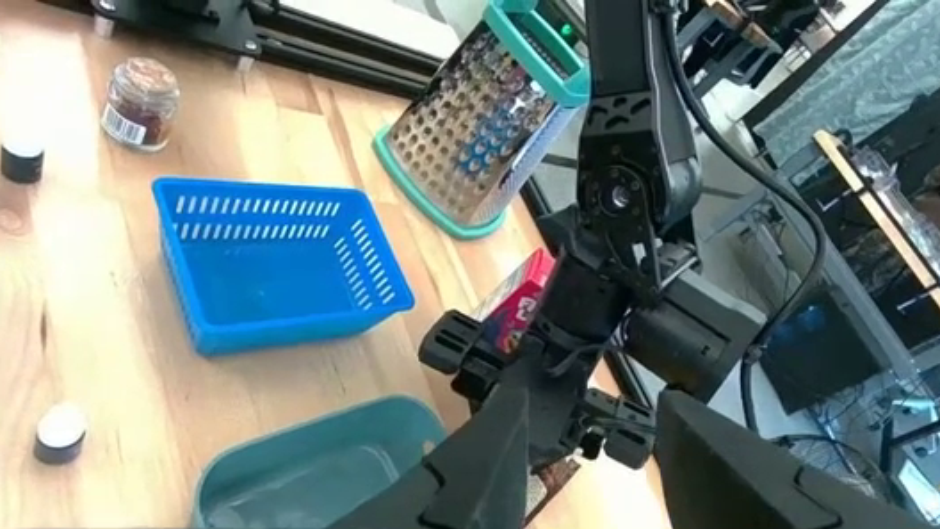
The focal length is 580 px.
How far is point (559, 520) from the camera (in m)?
0.492
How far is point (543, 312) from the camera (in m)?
0.377
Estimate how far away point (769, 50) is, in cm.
357.8
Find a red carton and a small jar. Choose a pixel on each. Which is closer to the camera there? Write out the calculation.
Red carton: pixel (508, 309), depth ≈ 46.6 cm
Small jar: pixel (141, 107), depth ≈ 39.7 cm
Comparison: 39.7 < 46.6
Answer: small jar
